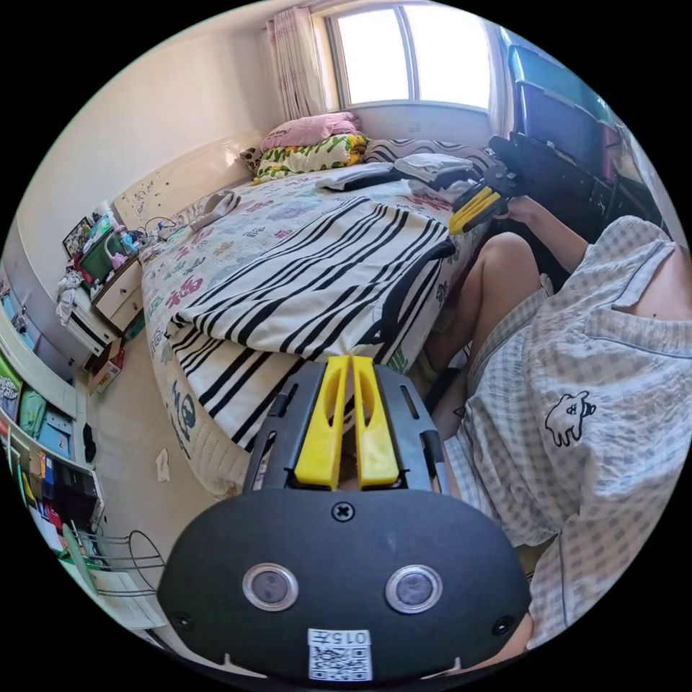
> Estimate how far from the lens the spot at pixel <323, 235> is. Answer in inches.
About 15.6 inches from the camera.
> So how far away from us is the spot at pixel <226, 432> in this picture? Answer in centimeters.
Maybe 18.3 centimeters.
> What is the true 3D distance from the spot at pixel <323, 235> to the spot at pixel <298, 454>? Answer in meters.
The distance is about 0.443 meters.
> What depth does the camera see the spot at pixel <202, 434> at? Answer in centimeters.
19.6 centimeters from the camera.
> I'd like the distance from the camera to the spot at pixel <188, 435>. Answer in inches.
Roughly 7.9 inches from the viewpoint.
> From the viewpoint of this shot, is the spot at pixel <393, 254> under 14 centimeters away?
No.
